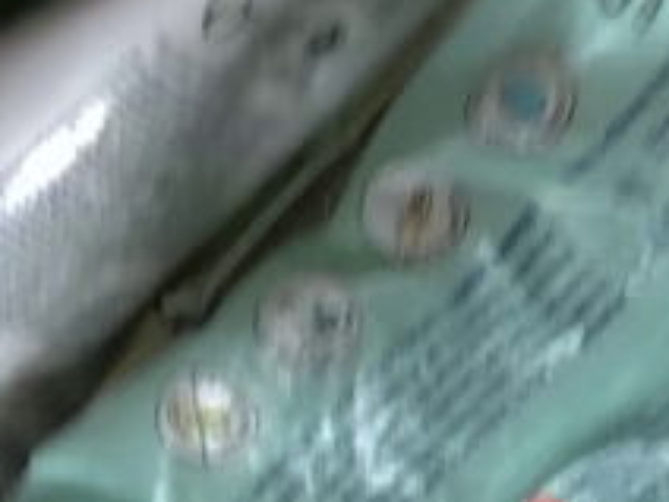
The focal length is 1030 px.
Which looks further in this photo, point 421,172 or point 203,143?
point 203,143

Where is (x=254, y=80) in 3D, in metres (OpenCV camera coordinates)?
(-0.010, -0.023, 0.143)

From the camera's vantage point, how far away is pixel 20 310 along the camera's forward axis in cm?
14.9

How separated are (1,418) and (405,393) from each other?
2.84 inches

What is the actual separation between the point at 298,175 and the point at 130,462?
49 mm

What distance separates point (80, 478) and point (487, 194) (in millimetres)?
67

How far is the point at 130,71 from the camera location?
13.0 centimetres

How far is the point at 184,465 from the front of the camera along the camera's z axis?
0.439 ft

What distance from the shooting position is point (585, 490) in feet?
0.41

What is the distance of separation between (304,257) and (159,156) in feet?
0.09

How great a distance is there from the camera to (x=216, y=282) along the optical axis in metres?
0.16

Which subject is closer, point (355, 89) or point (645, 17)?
point (645, 17)

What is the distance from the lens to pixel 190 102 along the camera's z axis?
0.14 metres

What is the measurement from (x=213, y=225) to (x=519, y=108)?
6.3 cm

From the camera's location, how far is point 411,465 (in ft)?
0.42

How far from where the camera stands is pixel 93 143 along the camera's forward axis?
0.441ft

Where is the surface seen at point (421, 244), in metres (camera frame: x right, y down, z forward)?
(0.010, -0.001, 0.120)

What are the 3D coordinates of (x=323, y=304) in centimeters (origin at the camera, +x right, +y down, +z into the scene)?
(-0.1, 0.7, 12.4)

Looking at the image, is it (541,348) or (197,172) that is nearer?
(541,348)

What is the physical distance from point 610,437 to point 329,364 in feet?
0.12

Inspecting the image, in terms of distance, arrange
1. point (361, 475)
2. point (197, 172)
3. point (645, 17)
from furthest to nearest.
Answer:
1. point (197, 172)
2. point (361, 475)
3. point (645, 17)

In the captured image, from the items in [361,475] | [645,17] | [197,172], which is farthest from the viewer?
[197,172]

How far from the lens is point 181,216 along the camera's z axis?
0.15 metres
